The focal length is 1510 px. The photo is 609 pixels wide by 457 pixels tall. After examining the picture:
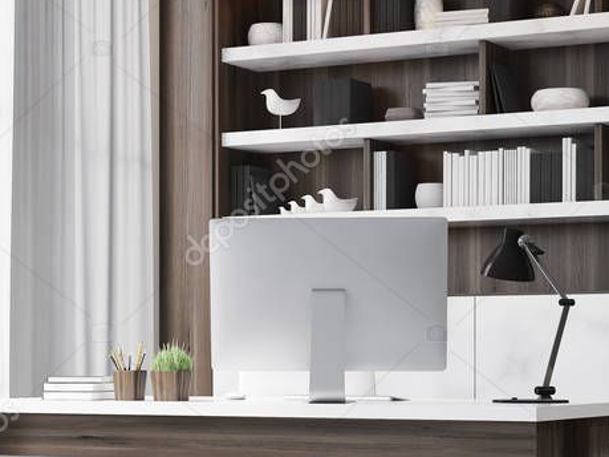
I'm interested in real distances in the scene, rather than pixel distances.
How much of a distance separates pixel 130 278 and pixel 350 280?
8.41 feet

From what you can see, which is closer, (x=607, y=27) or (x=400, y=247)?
(x=400, y=247)

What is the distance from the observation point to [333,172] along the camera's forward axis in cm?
701

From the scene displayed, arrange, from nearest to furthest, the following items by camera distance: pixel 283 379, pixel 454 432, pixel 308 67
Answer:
pixel 454 432
pixel 283 379
pixel 308 67

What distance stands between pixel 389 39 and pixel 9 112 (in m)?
1.69

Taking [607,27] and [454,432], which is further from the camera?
[607,27]

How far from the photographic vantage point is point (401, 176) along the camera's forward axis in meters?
6.65

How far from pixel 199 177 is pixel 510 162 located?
4.77 ft

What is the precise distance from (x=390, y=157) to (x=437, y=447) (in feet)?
8.30

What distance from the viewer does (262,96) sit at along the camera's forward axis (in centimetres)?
726

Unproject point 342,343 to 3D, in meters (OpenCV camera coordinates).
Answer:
(0.11, 0.33, 4.38)

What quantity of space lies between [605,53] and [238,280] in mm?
2714

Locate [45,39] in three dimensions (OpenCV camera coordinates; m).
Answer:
(-1.08, -0.79, 6.29)

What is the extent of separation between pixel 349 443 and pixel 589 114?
234 cm

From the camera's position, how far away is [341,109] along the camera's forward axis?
6.73m

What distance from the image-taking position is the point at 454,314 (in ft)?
20.6

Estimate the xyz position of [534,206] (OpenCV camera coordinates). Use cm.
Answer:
(94, -9, 625)

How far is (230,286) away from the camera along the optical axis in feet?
14.6

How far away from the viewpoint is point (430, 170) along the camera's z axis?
6818 millimetres

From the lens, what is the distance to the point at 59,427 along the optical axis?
15.7 ft

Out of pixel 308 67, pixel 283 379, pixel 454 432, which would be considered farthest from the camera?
pixel 308 67

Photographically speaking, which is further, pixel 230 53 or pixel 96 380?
pixel 230 53

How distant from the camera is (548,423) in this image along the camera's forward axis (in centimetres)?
425
